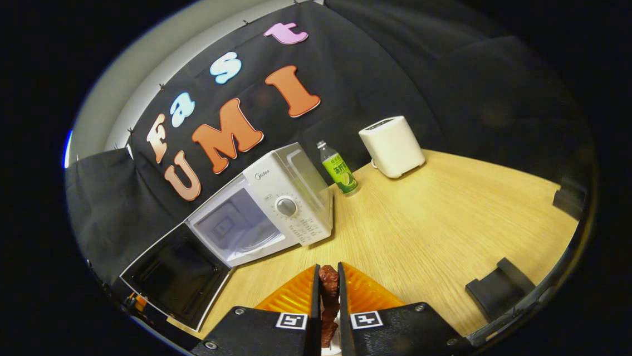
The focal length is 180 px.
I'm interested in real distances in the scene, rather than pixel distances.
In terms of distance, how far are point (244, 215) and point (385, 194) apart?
21.35 inches

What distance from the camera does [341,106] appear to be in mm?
719

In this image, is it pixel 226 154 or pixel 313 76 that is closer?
pixel 313 76

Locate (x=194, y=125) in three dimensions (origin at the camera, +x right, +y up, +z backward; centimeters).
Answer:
(-67.3, 33.6, -76.4)

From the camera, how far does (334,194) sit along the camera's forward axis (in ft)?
2.149

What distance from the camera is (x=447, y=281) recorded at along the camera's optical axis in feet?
0.415

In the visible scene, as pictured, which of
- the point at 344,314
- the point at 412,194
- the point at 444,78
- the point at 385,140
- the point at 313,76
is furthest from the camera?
the point at 313,76

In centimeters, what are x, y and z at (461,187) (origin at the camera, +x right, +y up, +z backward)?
(28.0, -1.7, -25.9)

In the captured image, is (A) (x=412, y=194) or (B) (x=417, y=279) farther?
(A) (x=412, y=194)

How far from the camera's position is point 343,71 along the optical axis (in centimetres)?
66.4

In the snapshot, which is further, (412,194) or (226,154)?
(226,154)

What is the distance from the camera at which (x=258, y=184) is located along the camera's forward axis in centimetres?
34.5

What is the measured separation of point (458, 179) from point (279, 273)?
18.12 inches

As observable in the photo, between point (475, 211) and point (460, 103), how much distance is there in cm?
62.3

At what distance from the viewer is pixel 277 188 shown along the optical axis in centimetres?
34.2

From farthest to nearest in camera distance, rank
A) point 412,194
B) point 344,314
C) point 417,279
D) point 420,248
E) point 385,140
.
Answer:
point 385,140 → point 412,194 → point 420,248 → point 417,279 → point 344,314

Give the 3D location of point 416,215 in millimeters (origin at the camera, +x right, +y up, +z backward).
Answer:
(184, -76, -282)

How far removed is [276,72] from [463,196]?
878 mm

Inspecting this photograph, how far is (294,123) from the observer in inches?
29.72

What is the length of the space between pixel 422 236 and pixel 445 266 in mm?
79

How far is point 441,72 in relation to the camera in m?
0.461

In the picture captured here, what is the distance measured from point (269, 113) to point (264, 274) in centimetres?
71.6

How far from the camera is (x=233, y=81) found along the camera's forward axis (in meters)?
0.698
